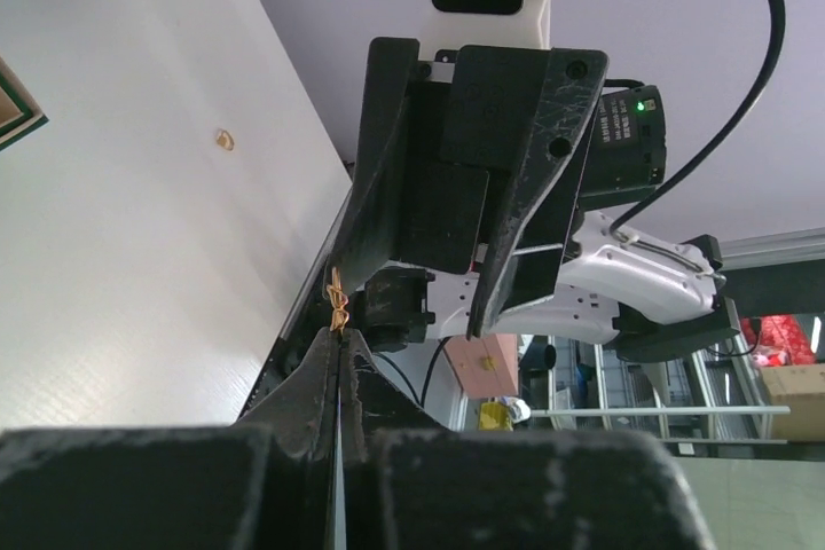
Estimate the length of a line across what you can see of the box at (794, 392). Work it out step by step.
Physical size ≈ 51.6 cm
Endpoints: (794, 366), (794, 440)
Size in pixels = 440 - 366 = 74 px
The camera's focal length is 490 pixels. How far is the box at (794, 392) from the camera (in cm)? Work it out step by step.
Distance from the camera = focal length × physical size / size in pixels = 490 × 51.6 / 74 = 341.7 cm
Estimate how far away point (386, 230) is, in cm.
22.1
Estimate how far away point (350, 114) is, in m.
0.771
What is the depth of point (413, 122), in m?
0.224
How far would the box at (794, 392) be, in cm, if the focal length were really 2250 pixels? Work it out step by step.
Distance from the camera = focal length × physical size / size in pixels = 2250 × 51.6 / 74 = 1568.9 cm
